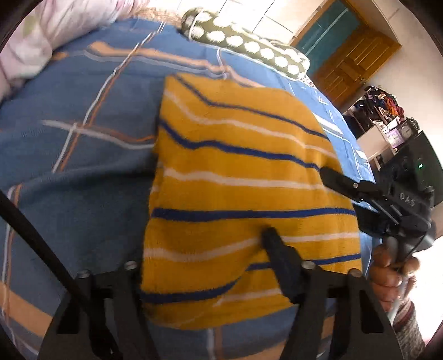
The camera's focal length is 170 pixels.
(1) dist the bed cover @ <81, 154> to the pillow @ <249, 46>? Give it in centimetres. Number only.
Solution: 48.0
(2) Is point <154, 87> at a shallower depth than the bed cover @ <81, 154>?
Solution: Nope
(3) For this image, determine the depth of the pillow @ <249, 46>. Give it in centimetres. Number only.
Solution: 36.9
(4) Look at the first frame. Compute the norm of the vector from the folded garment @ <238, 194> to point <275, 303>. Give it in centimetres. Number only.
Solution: 9.1
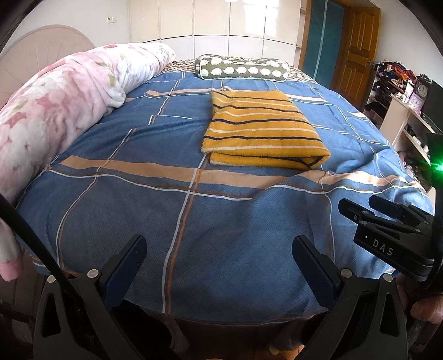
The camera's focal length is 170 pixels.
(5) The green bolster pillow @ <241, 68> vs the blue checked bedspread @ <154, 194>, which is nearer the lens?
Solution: blue checked bedspread
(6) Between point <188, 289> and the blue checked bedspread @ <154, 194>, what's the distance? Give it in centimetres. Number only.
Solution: 13.5
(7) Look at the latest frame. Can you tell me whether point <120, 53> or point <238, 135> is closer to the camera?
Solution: point <238, 135>
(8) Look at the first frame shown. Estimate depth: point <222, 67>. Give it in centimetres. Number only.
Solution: 30.4
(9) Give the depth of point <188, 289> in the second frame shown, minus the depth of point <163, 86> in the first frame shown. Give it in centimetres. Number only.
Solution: -4.7
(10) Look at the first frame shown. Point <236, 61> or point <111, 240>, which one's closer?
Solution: point <111, 240>
